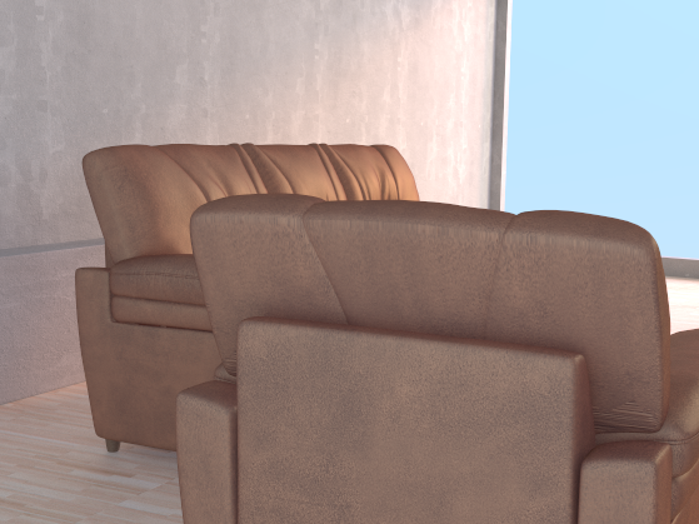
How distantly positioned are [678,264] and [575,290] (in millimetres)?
6683

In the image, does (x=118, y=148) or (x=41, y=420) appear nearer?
(x=118, y=148)

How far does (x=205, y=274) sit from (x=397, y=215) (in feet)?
1.38

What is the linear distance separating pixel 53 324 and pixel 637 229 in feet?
10.2

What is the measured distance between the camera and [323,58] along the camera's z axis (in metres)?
6.26

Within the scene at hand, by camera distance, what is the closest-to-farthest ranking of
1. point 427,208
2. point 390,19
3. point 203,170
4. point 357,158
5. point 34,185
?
point 427,208
point 203,170
point 34,185
point 357,158
point 390,19

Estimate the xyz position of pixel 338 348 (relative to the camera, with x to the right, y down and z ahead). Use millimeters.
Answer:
(-18, 144, 1877)

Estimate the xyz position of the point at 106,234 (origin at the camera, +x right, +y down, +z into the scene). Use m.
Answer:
(-0.73, -0.09, 3.43)

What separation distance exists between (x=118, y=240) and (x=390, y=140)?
387cm

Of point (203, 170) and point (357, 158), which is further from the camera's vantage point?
point (357, 158)

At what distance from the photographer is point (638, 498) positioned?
5.48 ft

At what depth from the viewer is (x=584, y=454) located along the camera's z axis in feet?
5.77

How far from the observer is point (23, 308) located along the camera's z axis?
4.20 metres

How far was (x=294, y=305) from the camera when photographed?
198cm

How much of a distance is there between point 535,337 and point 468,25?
6.57m

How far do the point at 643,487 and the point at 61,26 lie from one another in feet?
11.4

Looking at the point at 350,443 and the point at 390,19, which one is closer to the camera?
the point at 350,443

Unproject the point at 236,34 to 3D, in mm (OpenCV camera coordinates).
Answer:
(-555, -1127, 5511)

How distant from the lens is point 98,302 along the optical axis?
3.45 metres

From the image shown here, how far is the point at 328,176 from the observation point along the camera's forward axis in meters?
4.40

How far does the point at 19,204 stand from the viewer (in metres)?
4.37

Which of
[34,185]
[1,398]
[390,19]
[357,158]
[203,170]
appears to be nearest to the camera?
[203,170]

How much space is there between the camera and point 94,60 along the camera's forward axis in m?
4.65
